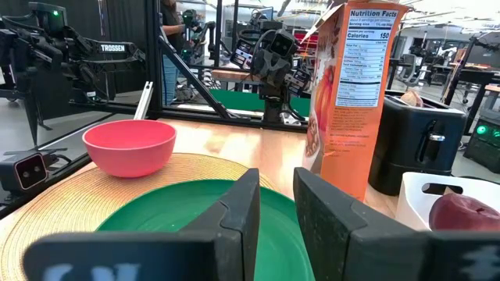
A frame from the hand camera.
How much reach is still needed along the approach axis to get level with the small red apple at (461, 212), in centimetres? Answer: roughly 15.3 cm
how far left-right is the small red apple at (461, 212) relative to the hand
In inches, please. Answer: right 9.5 in
